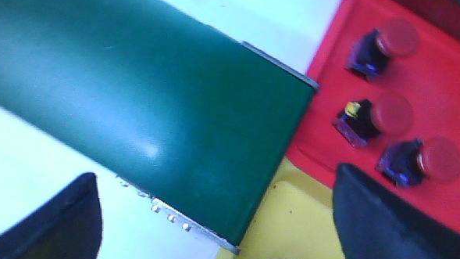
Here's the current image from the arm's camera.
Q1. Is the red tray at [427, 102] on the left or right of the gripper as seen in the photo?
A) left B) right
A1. B

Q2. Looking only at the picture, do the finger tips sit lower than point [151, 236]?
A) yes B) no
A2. B

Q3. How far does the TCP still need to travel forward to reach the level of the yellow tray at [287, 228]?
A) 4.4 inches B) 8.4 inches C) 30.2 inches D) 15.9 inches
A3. B

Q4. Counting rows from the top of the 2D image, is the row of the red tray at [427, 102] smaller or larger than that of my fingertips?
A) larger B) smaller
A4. B

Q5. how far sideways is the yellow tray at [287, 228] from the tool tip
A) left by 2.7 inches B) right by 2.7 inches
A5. B

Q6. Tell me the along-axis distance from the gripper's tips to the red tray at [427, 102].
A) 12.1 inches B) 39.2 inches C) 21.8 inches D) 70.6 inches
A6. A

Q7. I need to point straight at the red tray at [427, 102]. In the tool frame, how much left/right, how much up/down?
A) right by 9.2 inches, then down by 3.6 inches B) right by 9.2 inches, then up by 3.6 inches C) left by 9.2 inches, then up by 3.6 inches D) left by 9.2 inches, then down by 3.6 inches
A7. A

